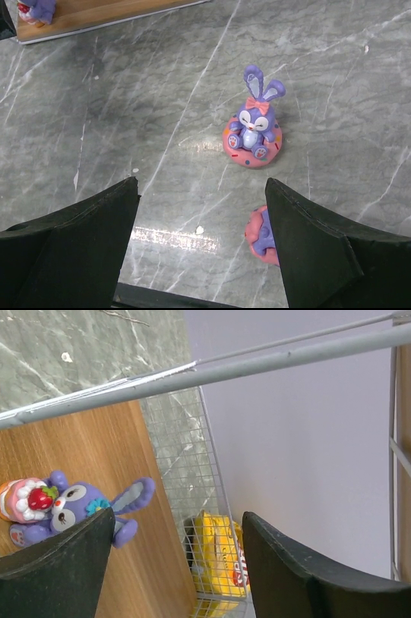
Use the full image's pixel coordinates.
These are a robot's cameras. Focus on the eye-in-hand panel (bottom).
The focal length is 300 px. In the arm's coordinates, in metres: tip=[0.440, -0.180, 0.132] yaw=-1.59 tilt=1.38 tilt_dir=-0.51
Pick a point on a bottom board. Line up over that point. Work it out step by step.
Bottom board: pixel (136, 548)
Spot straight below the gripper: (32, 518)
Offset right in the image ≈ 0.117 m
Offset up in the image ≈ -0.024 m
Image right, in the arm's axes = (cos(yaw), sin(yaw)) = (cos(-1.59), sin(-1.59)) = (-0.019, -1.000)
Image up, in the arm's axes = (-sin(yaw), cos(yaw)) = (1.000, -0.019)
Move = offset right * image right + offset up * image up = 0.117 * (-0.019, -1.000) + (-0.024) * (1.000, -0.019) = (-0.026, -0.117) m
New position = tip + move = (0.440, -0.180) + (-0.026, -0.117) = (0.414, -0.297) m
Length of the move = sqrt((-0.026)^2 + (-0.117)^2) = 0.120 m
Lined up already (within 0.02 m)? 0.120 >= 0.02, so no
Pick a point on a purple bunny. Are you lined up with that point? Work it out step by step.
Purple bunny: pixel (60, 510)
Spot straight below the gripper: (32, 518)
Offset right in the image ≈ -0.015 m, after correcting for the viewing angle (in raw pixels, the point is right of the landing spot)
Offset up in the image ≈ 0.003 m
Image right, in the arm's axes = (cos(yaw), sin(yaw)) = (cos(-1.59), sin(-1.59)) = (-0.019, -1.000)
Image up, in the arm's axes = (-sin(yaw), cos(yaw)) = (1.000, -0.019)
Move = offset right * image right + offset up * image up = -0.015 * (-0.019, -1.000) + 0.003 * (1.000, -0.019) = (0.003, 0.015) m
New position = tip + move = (0.440, -0.180) + (0.003, 0.015) = (0.443, -0.165) m
Length of the move = sqrt(0.003^2 + 0.015^2) = 0.015 m
Lined up (within 0.02 m)? 0.015 < 0.02, so yes
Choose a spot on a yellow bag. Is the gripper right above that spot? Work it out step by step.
Yellow bag: pixel (223, 555)
Spot straight below the gripper: (32, 518)
Offset right in the image ≈ 0.303 m
Offset up in the image ≈ -0.041 m
Image right, in the arm's axes = (cos(yaw), sin(yaw)) = (cos(-1.59), sin(-1.59)) = (-0.019, -1.000)
Image up, in the arm's axes = (-sin(yaw), cos(yaw)) = (1.000, -0.019)
Move = offset right * image right + offset up * image up = 0.303 * (-0.019, -1.000) + (-0.041) * (1.000, -0.019) = (-0.047, -0.302) m
New position = tip + move = (0.440, -0.180) + (-0.047, -0.302) = (0.393, -0.482) m
Length of the move = sqrt((-0.047)^2 + (-0.302)^2) = 0.306 m
Lined up (within 0.02 m)? 0.306 >= 0.02, so no
